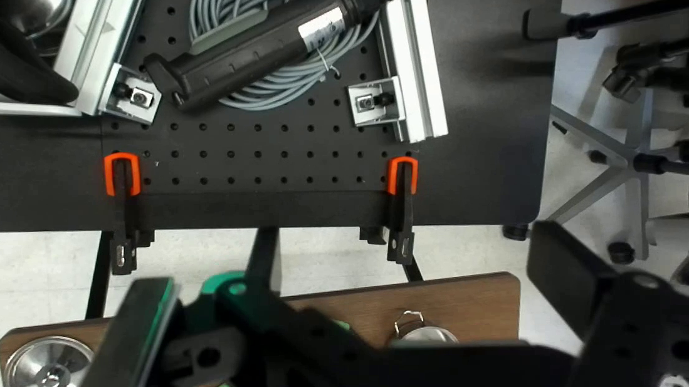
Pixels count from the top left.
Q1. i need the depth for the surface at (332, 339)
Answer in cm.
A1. I'd estimate 8.9 cm.

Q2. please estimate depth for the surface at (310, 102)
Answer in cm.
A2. Close to 45.1 cm.

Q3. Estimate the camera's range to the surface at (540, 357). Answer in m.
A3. 0.094 m, roughly.

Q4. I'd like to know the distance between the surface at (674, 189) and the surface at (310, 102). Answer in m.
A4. 1.461 m or so.

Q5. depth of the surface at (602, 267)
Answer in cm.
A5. Somewhere near 13.1 cm.

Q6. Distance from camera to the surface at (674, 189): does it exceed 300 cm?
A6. Nope.

